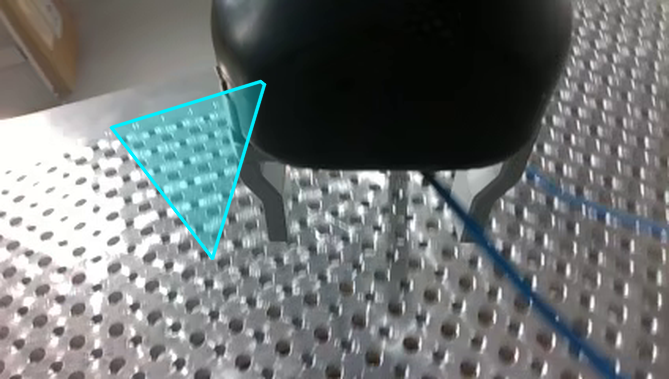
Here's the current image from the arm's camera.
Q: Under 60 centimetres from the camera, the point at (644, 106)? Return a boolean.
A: True
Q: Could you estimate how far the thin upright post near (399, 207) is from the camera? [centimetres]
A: Around 28.9 centimetres.
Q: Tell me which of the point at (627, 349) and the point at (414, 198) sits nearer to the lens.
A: The point at (627, 349).
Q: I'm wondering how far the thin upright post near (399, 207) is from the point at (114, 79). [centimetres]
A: Around 152.6 centimetres.
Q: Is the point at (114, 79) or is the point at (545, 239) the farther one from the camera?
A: The point at (114, 79).
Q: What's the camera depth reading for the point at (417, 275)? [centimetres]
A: Around 25.9 centimetres.
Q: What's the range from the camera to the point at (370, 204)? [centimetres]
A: Around 29.2 centimetres.
